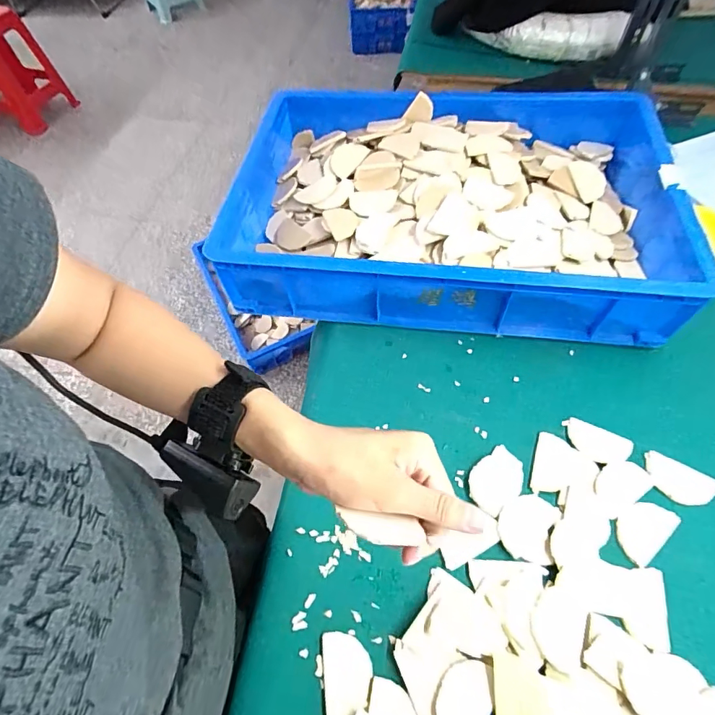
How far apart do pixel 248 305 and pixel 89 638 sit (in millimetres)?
478

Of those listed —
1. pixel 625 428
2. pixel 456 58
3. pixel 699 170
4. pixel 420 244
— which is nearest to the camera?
pixel 625 428

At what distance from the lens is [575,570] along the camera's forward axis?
43.4cm

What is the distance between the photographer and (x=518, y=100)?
72.7 centimetres

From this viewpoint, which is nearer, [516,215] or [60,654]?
[60,654]

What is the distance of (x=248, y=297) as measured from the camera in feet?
2.02

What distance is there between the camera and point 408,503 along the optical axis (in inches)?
9.88

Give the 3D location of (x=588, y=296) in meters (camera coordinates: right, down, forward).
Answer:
(0.268, -0.071, 0.514)

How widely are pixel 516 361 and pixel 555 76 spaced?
84.9cm

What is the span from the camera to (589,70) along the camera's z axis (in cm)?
103.3

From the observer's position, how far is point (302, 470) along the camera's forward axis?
10.29 inches

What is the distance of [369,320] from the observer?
623mm

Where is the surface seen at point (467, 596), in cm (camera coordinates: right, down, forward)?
(10.5, 22.9, 42.3)

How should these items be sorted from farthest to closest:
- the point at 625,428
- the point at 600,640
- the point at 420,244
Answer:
the point at 420,244 > the point at 625,428 > the point at 600,640

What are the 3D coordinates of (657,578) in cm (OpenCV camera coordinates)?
(29.6, 21.8, 43.7)

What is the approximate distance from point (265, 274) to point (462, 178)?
1.084ft

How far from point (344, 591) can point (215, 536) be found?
5.72 inches

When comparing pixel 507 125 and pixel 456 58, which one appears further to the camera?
pixel 456 58

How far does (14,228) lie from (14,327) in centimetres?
4.8

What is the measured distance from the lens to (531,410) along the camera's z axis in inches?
21.32

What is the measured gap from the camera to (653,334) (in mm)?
558

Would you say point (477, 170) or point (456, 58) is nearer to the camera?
point (477, 170)

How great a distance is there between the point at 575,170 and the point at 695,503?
1.602 ft
